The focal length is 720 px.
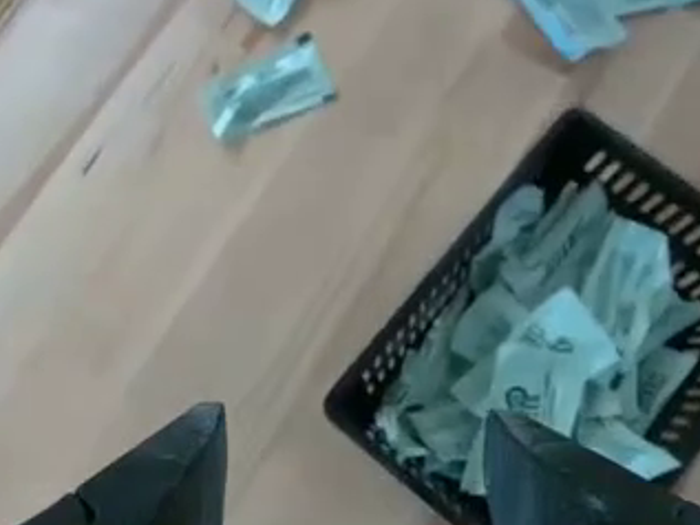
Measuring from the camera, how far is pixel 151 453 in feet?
0.28

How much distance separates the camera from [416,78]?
350mm

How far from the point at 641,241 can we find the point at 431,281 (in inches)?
3.28

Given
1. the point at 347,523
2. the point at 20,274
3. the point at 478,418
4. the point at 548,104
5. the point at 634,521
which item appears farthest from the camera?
the point at 548,104

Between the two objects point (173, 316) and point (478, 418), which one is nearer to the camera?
point (478, 418)

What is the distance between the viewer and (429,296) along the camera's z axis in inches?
10.85

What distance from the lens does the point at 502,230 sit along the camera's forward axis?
0.28 meters

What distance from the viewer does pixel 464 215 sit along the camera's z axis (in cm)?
33.3

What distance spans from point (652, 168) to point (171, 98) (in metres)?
0.21

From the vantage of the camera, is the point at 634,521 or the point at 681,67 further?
the point at 681,67

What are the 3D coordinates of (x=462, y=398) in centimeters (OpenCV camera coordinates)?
(4.1, 5.0, 26.4)

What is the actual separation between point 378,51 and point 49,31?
6.34 inches

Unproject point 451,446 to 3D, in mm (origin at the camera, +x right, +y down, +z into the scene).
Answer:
(38, 69, 265)

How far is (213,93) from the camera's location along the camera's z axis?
13.56 inches

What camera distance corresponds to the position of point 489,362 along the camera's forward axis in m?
0.27

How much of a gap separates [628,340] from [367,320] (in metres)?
0.11

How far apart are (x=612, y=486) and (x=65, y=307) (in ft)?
0.93

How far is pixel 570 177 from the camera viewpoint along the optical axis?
0.31 m

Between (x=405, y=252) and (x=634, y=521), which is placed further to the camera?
(x=405, y=252)

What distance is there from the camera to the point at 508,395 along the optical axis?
0.878 feet

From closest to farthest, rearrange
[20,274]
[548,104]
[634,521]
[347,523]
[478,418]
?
[634,521], [478,418], [347,523], [20,274], [548,104]

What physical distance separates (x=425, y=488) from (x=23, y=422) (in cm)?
17.7

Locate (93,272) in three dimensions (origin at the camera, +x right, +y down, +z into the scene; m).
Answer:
(-0.117, 0.005, 0.320)
